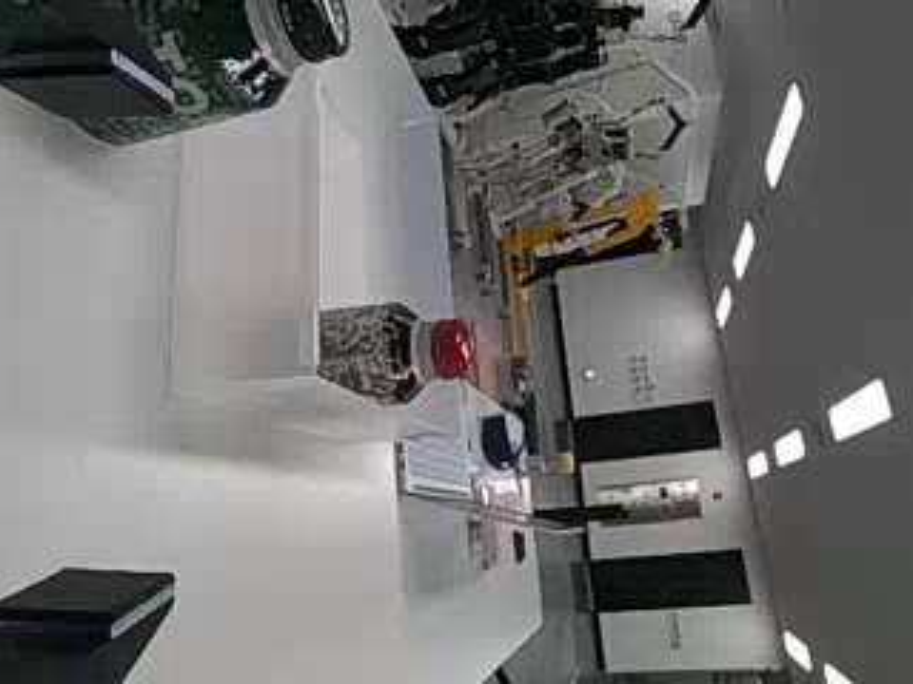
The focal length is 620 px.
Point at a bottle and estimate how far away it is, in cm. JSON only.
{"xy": [392, 351], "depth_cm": 37.0}
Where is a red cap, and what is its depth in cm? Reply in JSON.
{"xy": [455, 340], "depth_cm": 37.4}
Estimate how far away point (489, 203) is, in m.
5.520
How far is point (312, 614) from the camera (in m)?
0.431
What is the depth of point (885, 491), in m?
4.154
